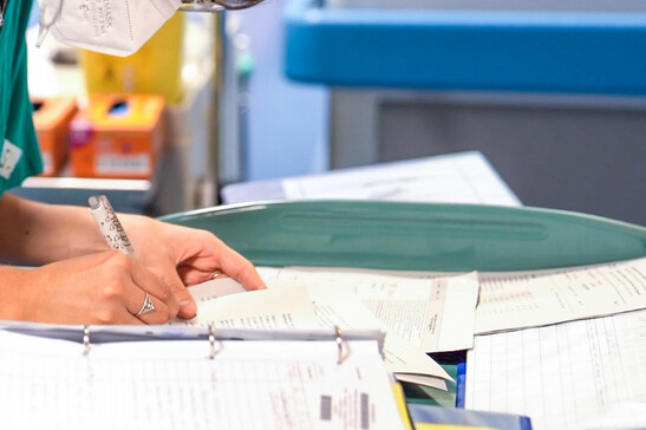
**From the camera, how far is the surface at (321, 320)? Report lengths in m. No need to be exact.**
1.3 m.

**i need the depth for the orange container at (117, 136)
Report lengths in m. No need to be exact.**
2.1 m.

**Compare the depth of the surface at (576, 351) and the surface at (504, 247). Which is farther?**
The surface at (504, 247).

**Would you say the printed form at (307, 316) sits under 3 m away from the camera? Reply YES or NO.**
YES.

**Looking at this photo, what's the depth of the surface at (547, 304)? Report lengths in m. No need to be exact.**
1.3 m.

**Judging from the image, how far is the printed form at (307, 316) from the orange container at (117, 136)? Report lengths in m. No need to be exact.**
0.9 m.

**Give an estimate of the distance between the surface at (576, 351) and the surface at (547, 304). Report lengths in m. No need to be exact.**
0.1 m.

